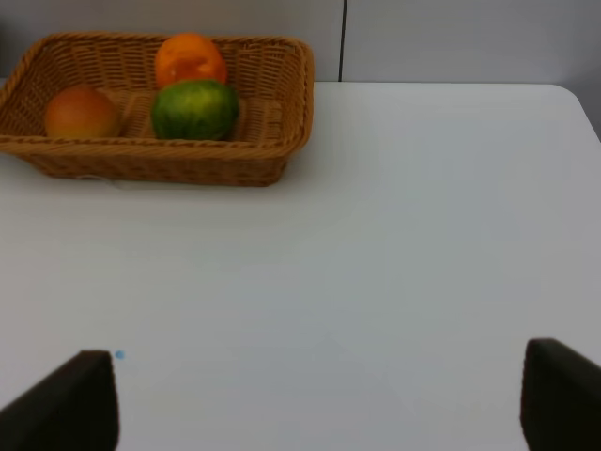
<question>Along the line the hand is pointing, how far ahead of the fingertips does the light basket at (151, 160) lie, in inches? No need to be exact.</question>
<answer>15 inches.</answer>
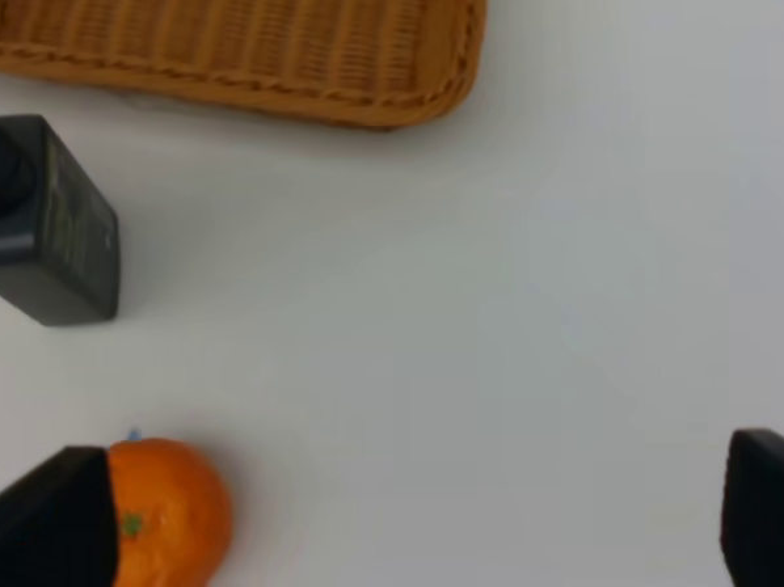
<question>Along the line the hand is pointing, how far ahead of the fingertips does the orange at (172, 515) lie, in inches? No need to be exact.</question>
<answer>6 inches.</answer>
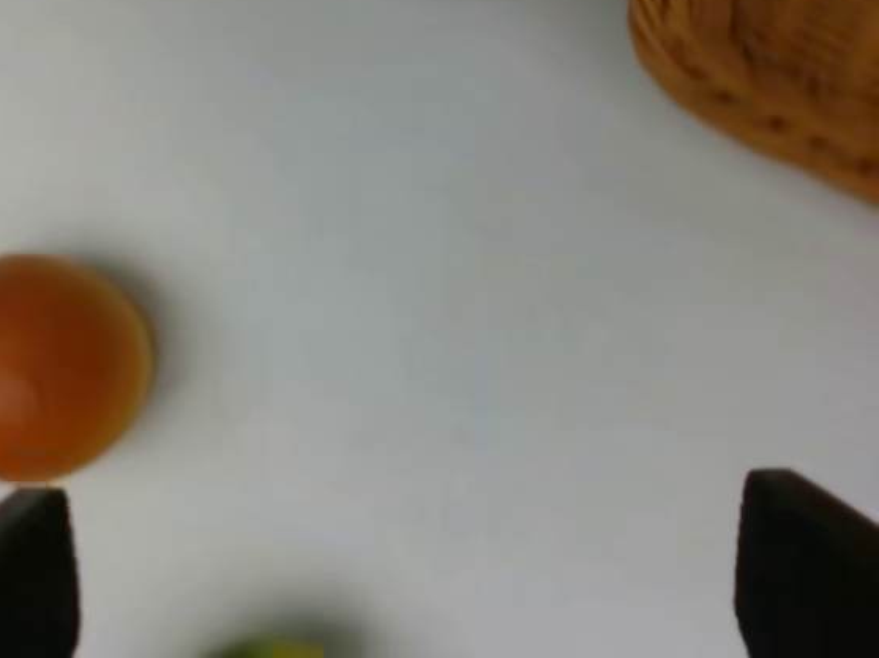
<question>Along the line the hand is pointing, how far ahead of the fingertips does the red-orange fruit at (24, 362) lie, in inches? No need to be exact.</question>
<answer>4 inches.</answer>
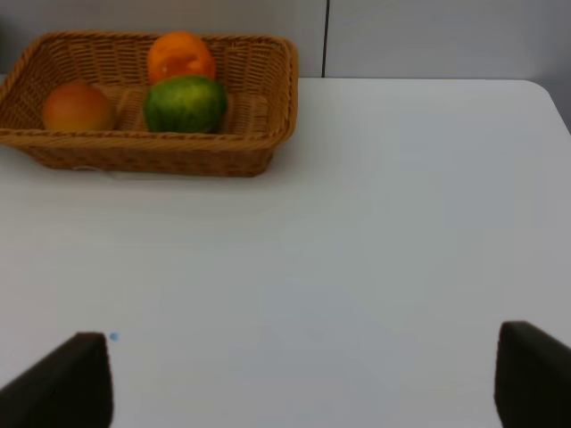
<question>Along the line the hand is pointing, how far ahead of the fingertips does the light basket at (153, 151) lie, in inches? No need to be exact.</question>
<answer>15 inches.</answer>
